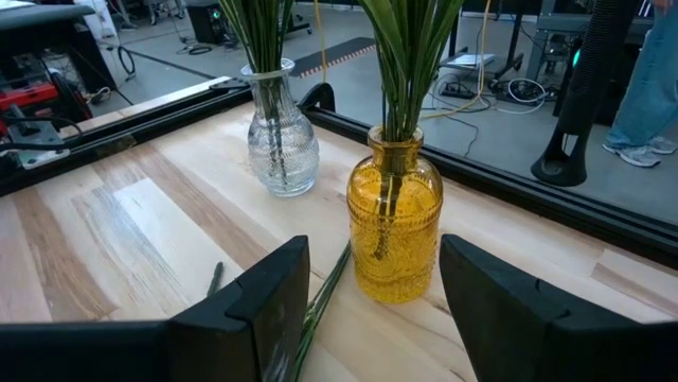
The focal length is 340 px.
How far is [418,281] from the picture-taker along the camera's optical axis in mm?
251

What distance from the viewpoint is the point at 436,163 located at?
1.294 feet

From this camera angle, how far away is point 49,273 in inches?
12.34

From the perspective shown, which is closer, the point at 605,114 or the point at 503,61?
the point at 605,114

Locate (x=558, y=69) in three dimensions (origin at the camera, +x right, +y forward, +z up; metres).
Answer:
(1.710, 2.716, 0.982)

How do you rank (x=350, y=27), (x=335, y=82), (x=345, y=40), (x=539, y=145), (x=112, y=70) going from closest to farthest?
(x=539, y=145) < (x=335, y=82) < (x=112, y=70) < (x=345, y=40) < (x=350, y=27)

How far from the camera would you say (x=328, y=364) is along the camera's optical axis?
0.744 ft

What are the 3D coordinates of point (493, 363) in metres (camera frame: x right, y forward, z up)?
(0.033, 0.076, -0.038)

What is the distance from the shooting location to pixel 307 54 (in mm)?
3999

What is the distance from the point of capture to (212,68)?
379.9 cm

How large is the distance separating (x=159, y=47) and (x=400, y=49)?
227.90 inches

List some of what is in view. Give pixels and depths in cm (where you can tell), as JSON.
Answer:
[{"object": "amber vase", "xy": [394, 216], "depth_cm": 21.4}, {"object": "clear vase", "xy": [273, 131]}]

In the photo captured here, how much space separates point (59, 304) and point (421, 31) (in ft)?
1.129

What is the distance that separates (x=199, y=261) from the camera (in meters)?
0.312

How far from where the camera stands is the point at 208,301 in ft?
0.210

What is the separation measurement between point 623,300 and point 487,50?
11.194 feet

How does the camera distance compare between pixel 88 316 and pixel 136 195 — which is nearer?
pixel 88 316

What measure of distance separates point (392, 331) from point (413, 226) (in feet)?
0.267
